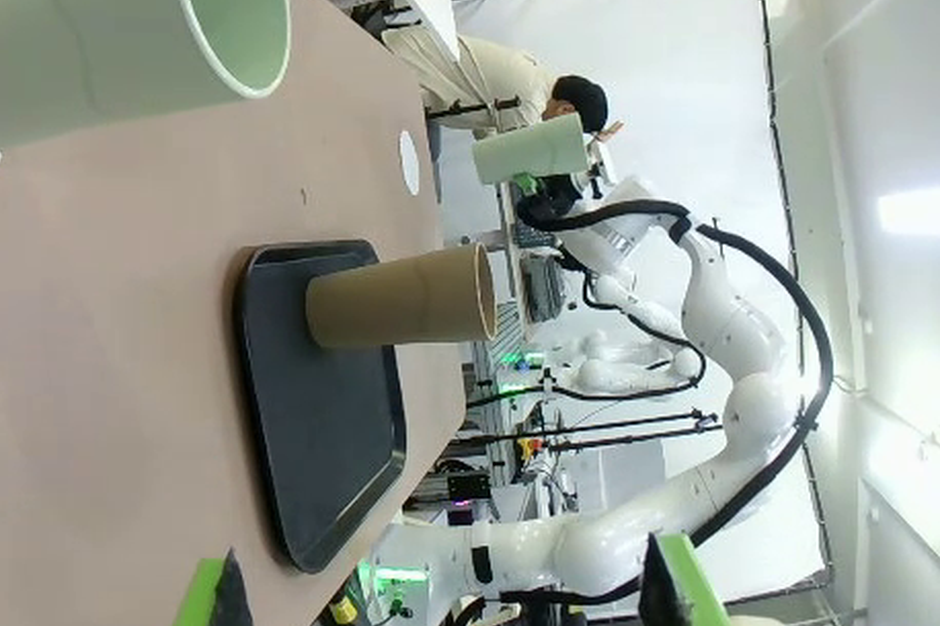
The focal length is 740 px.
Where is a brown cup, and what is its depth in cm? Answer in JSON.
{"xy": [434, 296], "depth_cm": 60.2}
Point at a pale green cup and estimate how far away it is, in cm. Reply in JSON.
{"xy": [150, 13], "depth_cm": 19.8}
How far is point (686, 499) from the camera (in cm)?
102.4
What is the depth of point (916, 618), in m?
2.973
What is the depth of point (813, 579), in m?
3.355
